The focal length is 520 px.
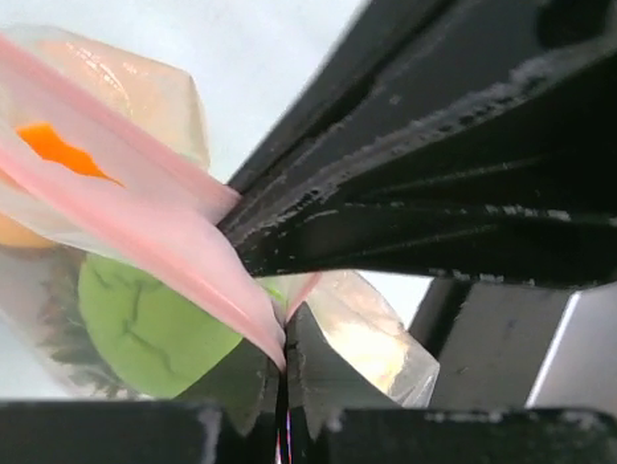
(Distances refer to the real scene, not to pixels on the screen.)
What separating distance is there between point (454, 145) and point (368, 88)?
17mm

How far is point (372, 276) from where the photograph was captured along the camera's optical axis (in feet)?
1.488

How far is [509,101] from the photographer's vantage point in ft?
0.244

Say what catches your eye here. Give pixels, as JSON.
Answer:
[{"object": "zipper", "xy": [101, 203]}]

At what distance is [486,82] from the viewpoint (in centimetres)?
7.2

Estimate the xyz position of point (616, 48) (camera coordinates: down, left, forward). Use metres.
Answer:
(-0.022, -0.037, 0.064)

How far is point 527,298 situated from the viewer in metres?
0.521

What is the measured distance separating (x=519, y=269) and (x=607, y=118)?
0.032 m

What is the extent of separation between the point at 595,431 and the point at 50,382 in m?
0.370

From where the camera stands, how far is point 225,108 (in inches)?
15.73

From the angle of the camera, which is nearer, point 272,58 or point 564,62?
point 564,62

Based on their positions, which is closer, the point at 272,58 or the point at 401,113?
the point at 401,113

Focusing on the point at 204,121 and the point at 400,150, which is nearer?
the point at 400,150

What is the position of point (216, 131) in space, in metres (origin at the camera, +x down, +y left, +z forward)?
(-0.076, 0.070, 0.396)

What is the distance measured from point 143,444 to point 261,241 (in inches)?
2.89

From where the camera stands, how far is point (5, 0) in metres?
0.338

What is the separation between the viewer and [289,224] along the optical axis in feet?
0.331

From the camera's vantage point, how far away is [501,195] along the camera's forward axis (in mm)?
96
